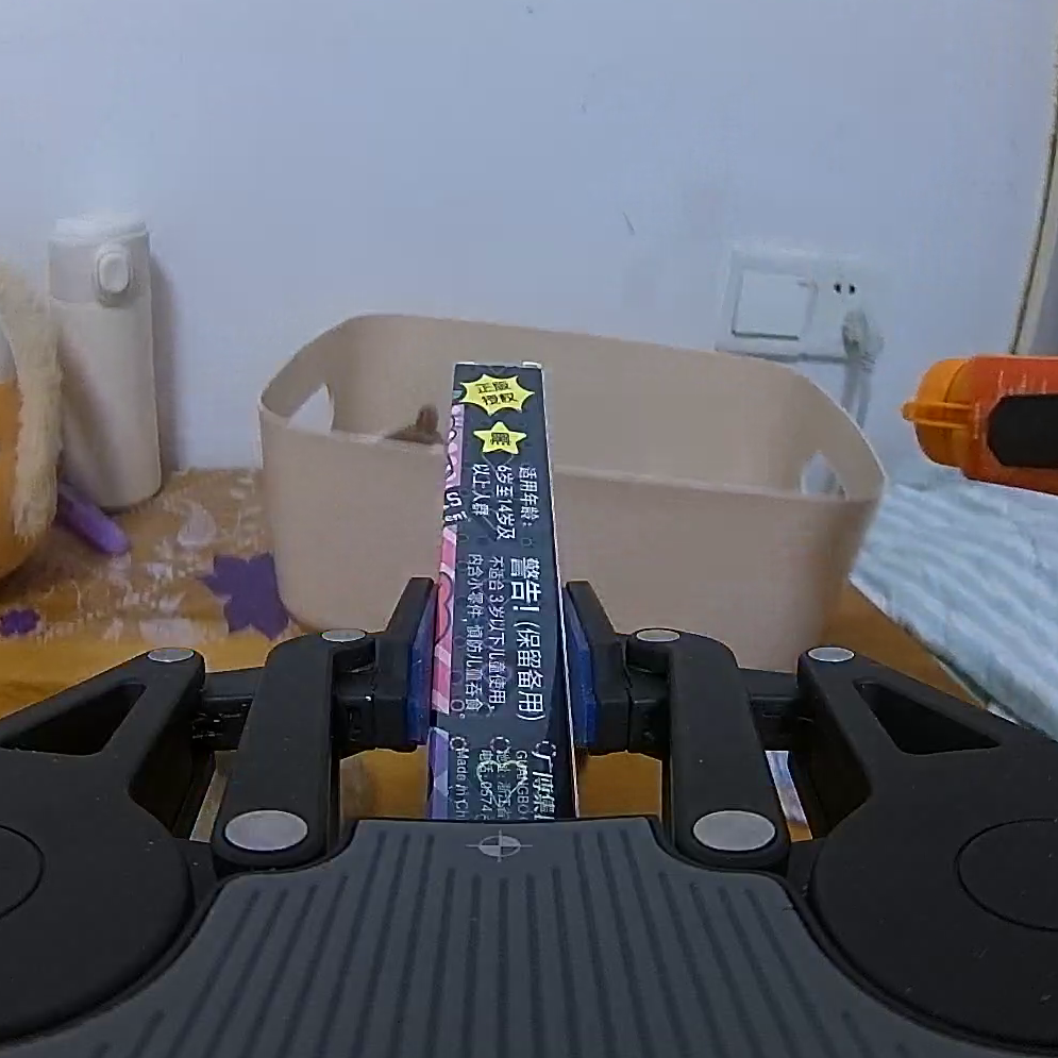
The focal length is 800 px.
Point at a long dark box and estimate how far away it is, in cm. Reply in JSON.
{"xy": [500, 748], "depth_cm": 11.6}
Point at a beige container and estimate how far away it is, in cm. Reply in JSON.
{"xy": [689, 518], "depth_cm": 31.4}
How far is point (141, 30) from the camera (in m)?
0.418
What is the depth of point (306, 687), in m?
0.088
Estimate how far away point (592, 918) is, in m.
0.051
